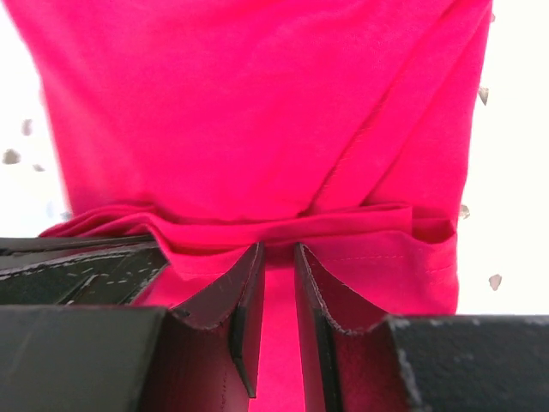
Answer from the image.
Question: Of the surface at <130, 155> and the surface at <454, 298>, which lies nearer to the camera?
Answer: The surface at <454, 298>

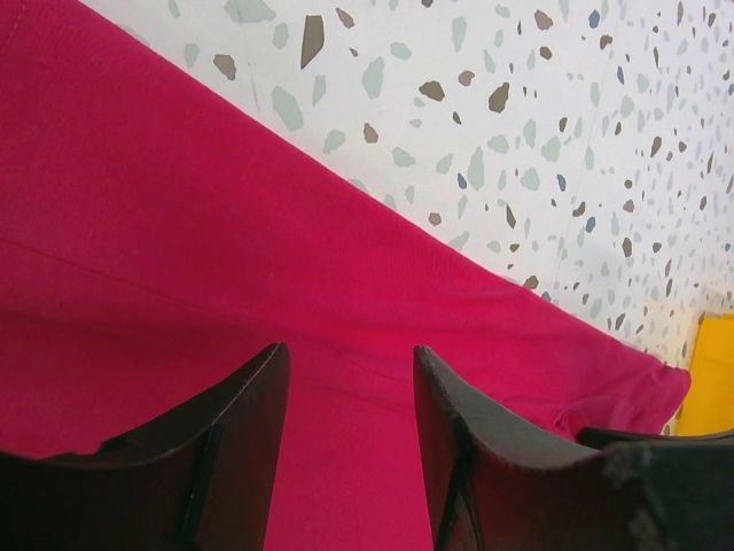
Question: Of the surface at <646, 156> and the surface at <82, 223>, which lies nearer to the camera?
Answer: The surface at <82, 223>

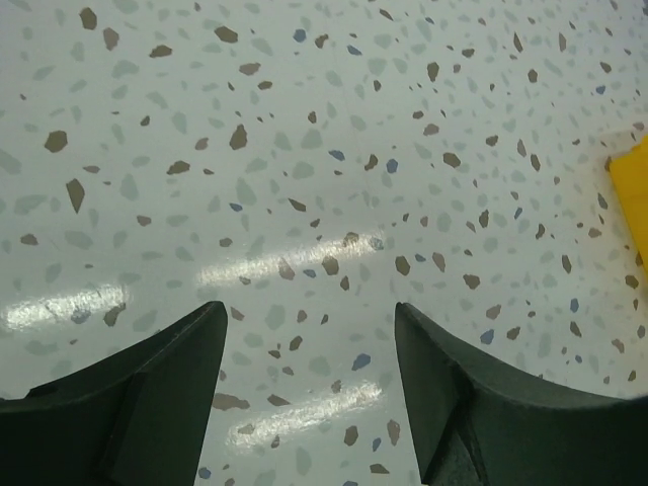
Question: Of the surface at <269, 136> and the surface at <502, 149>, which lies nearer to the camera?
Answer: The surface at <269, 136>

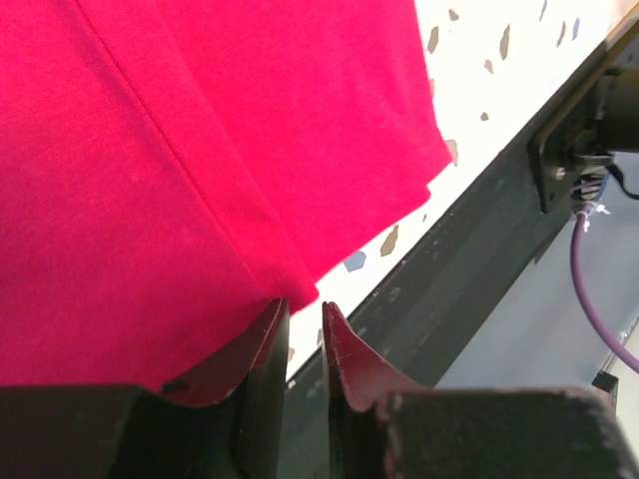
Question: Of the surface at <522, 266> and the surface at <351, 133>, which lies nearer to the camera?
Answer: The surface at <351, 133>

